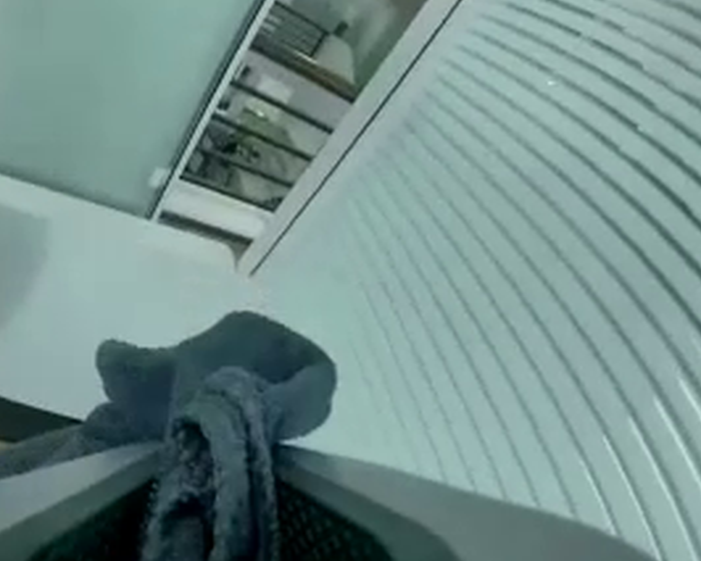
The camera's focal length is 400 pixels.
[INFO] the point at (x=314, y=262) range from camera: 53.7 cm
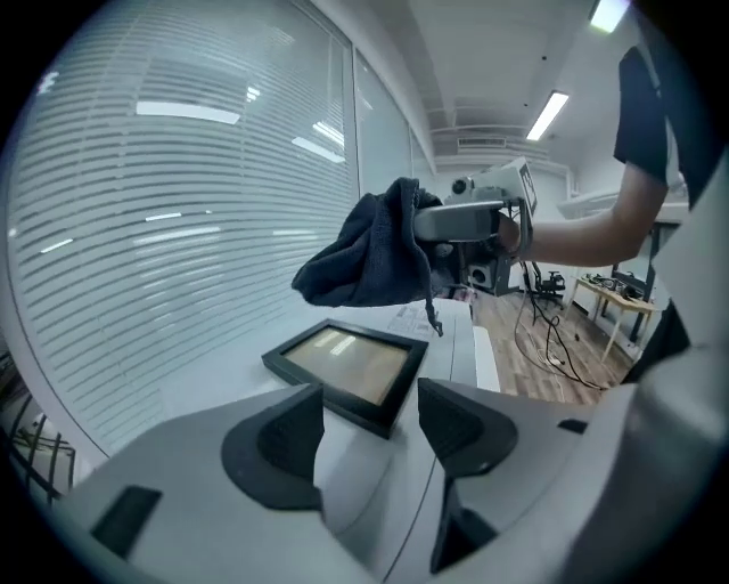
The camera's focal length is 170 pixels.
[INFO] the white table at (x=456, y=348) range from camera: 18.3 cm
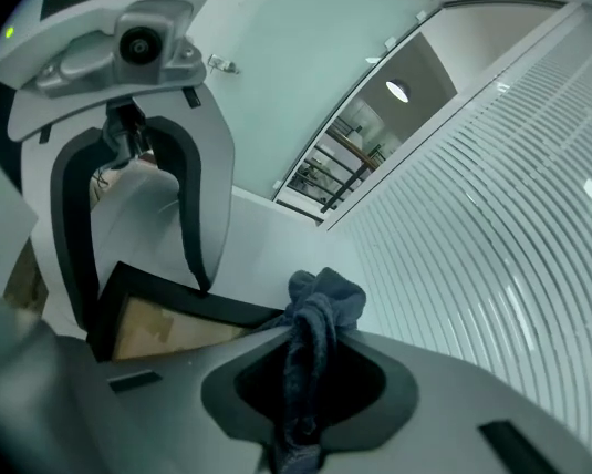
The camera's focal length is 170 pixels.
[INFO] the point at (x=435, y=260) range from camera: 27.3 cm
